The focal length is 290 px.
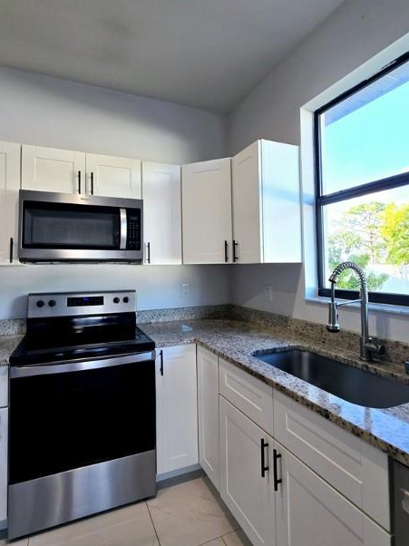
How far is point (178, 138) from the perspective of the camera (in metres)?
2.53

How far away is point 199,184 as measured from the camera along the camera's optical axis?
212 cm

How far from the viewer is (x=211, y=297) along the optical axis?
2.65 m

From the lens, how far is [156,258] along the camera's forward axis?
2.06 meters

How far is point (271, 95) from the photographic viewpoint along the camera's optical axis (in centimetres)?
214

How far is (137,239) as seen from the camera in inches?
74.7

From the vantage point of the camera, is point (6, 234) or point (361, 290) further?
point (6, 234)

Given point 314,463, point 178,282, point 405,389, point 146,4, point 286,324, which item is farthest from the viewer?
point 178,282

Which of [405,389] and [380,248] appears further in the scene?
[380,248]

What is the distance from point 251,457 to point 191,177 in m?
1.76

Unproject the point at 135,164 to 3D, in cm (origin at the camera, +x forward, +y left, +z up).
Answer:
(199, 49, 77)

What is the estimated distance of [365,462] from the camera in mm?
836

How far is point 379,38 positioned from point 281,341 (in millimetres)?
1652

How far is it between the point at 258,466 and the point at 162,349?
0.76 m

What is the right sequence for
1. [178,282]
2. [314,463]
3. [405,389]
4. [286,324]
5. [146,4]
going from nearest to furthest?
[314,463], [405,389], [146,4], [286,324], [178,282]

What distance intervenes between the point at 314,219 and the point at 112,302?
1509 millimetres

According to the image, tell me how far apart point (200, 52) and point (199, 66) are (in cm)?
14

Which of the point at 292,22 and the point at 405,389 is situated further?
the point at 292,22

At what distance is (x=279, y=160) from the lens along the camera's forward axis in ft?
6.05

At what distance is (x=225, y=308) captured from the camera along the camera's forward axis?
2684mm

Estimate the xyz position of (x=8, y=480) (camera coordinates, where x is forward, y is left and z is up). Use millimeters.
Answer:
(1424, 986, -1036)

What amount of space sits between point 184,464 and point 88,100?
2.71 m

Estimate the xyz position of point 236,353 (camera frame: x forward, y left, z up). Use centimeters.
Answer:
(155, -16, -42)
